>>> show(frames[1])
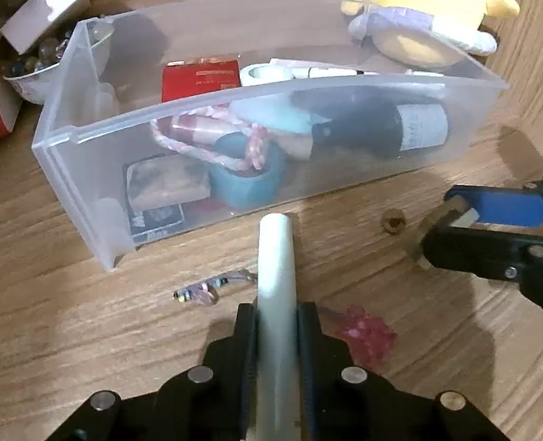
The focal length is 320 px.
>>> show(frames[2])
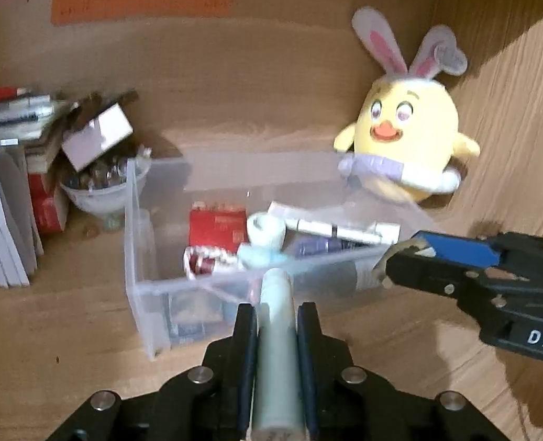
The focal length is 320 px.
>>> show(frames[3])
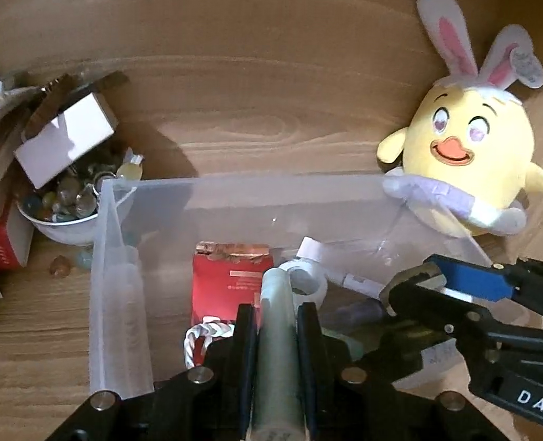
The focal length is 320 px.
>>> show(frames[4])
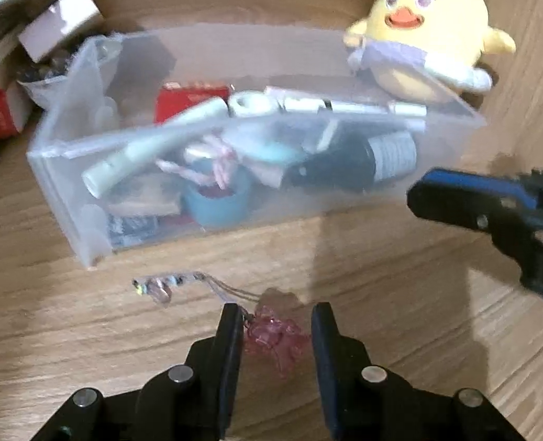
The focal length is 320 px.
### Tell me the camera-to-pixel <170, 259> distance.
0.17 m.

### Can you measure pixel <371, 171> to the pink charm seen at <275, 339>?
0.11 m.

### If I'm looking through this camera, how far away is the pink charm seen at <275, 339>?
0.14 m.

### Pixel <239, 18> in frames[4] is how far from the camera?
0.32 m.

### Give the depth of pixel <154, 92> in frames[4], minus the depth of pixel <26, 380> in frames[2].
0.08 m.

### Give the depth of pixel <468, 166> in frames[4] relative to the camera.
0.27 m.

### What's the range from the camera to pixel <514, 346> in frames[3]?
0.10 m.

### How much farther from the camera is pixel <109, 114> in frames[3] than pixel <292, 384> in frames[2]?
0.13 m.

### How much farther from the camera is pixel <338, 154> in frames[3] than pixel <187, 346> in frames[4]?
0.24 m.

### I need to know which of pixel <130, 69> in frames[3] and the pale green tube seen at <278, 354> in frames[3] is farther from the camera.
Pixel <130, 69> in frames[3].

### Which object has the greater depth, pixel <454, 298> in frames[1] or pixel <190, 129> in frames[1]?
Pixel <454, 298> in frames[1].

